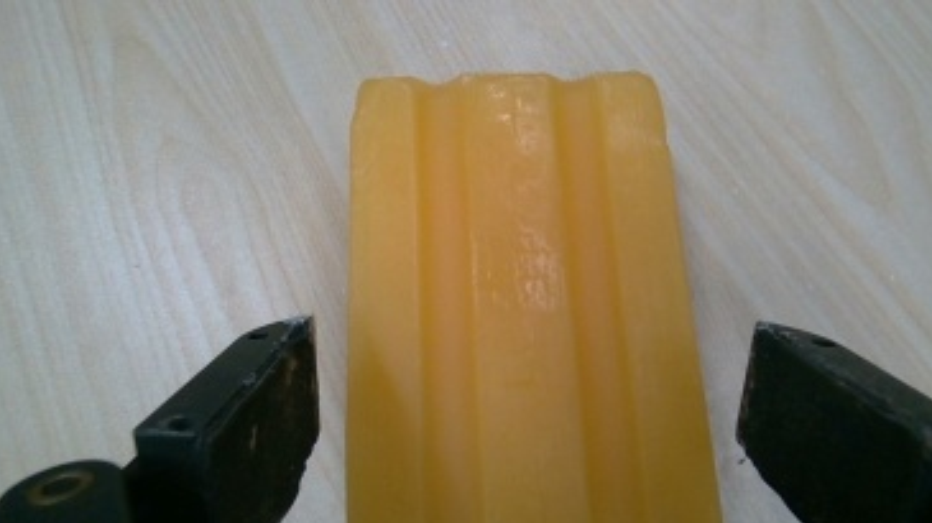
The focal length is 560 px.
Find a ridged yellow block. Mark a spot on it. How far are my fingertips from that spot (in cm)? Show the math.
Where the fingertips would meet: pixel (517, 338), depth: about 11.2 cm
Ridged yellow block: pixel (532, 473), depth: about 10.8 cm
Ahead = object depth - fingertip depth = 10.8 - 11.2 = -0.4 cm
Right of the fingertips: about 0.3 cm
Down from the fingertips: about 2.6 cm
Straight-line distance = sqrt(ahead^2 + right^2 + down^2) = sqrt((-0.4)^2 + 0.3^2 + 2.6^2) = 2.6 cm
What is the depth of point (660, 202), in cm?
12.1
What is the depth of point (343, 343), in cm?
14.4
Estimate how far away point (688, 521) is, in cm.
10.7
